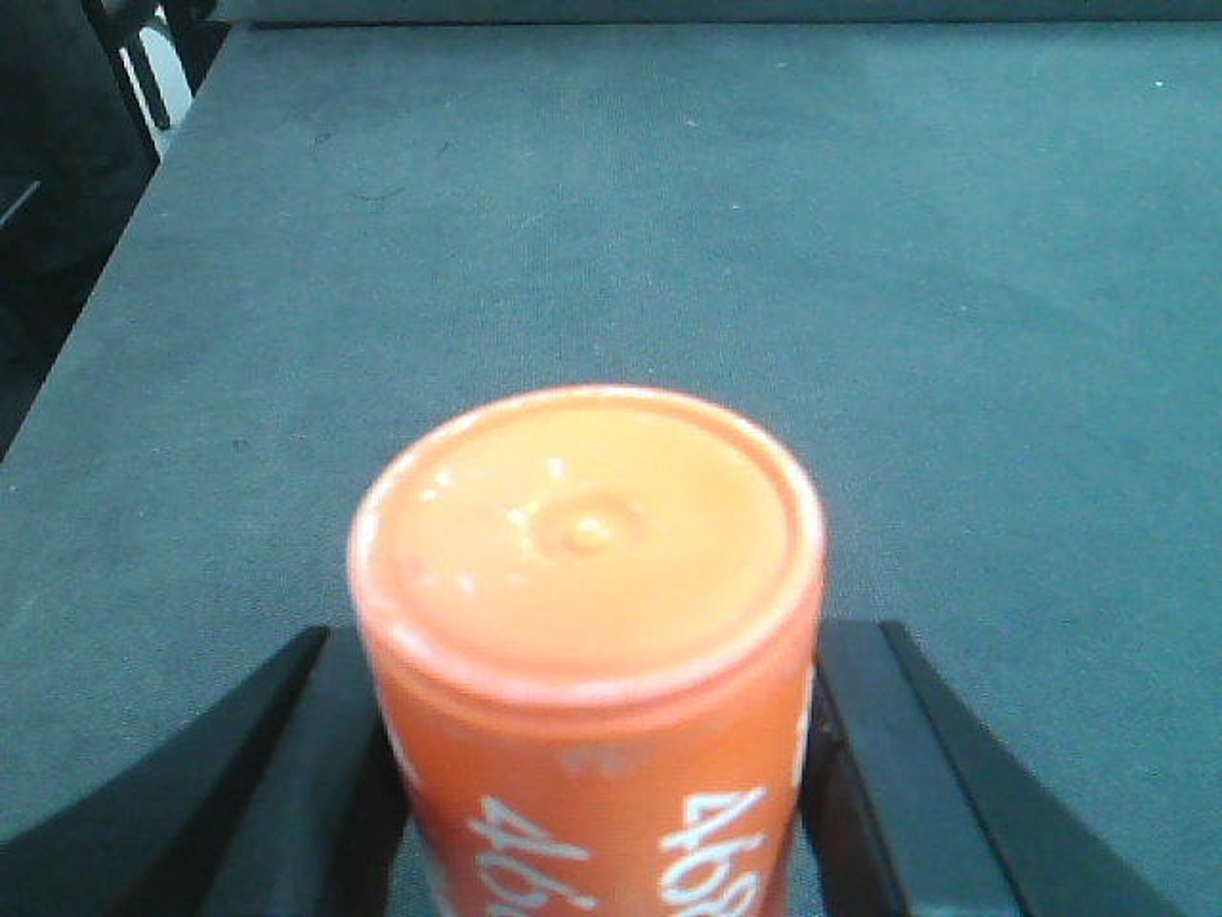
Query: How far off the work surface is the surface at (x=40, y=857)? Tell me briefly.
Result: The surface at (x=40, y=857) is 0.31 metres above the work surface.
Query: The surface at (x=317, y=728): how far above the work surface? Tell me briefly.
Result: The surface at (x=317, y=728) is 0.30 metres above the work surface.
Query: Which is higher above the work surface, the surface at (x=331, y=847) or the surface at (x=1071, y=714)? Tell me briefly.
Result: Of the surface at (x=331, y=847) and the surface at (x=1071, y=714), the surface at (x=331, y=847) is higher.
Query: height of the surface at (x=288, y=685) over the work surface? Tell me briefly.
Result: Relative to the work surface, the height of the surface at (x=288, y=685) is 0.29 metres.
